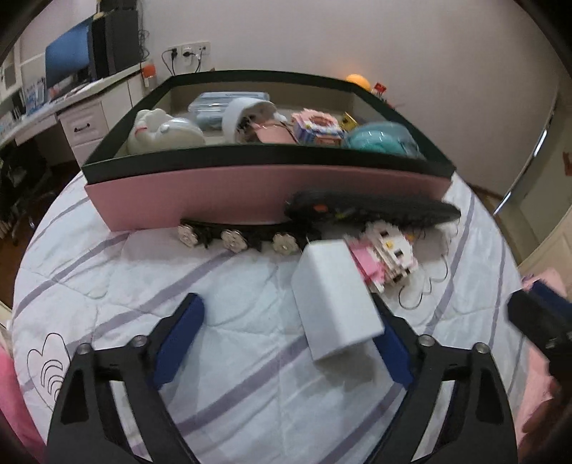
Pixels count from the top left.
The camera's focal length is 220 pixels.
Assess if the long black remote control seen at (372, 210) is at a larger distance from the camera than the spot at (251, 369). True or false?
True
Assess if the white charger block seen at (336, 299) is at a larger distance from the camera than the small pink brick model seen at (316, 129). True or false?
False
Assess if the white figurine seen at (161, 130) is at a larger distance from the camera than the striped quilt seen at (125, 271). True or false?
True
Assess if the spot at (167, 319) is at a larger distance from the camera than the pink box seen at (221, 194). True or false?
False
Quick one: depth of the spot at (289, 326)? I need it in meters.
I'd estimate 0.108 m.
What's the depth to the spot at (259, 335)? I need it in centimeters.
It's roughly 10.3 cm from the lens.
